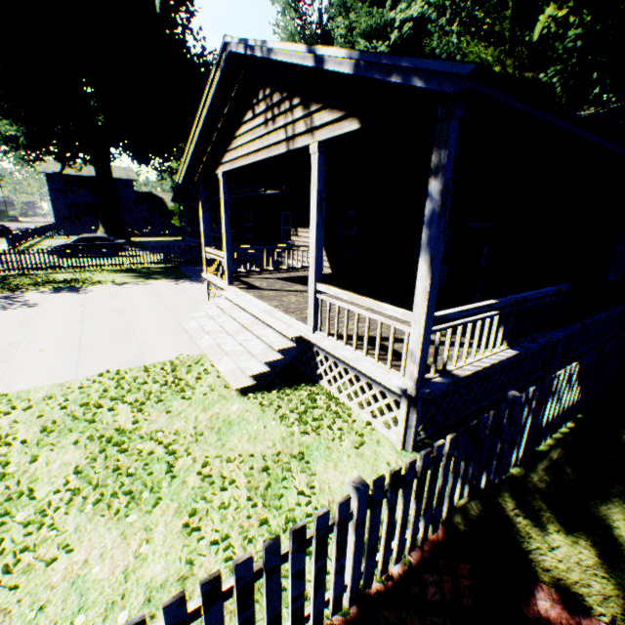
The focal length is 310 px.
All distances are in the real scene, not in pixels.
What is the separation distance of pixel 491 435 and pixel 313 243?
13.1 feet

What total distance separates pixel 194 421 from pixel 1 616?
2.73 meters

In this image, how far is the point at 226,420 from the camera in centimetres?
521

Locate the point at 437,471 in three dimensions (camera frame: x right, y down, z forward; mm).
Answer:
(1212, 1532, 3018)

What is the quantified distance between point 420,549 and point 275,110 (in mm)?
7361

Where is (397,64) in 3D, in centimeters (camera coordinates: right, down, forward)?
(84, -242, 306)

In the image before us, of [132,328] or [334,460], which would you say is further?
[132,328]

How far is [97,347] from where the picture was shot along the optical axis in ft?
25.9

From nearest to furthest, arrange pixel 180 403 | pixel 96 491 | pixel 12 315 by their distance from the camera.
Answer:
pixel 96 491, pixel 180 403, pixel 12 315

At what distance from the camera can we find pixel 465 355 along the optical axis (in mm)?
4930

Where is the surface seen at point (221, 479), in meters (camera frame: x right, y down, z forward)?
(-1.18, 2.16, 4.05)

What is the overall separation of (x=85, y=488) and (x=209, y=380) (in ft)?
9.20

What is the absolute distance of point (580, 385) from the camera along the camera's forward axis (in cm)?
512

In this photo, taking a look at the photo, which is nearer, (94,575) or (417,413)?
(94,575)

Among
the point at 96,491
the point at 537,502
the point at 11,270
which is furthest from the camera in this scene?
the point at 11,270

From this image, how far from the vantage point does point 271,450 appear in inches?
180

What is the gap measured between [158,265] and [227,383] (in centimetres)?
1681

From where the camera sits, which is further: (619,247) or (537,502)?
(619,247)

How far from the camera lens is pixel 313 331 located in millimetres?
6207

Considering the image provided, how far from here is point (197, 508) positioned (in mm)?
3615

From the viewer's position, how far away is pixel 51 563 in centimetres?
301

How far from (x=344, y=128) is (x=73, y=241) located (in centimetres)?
2511

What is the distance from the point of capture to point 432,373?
4.55 metres
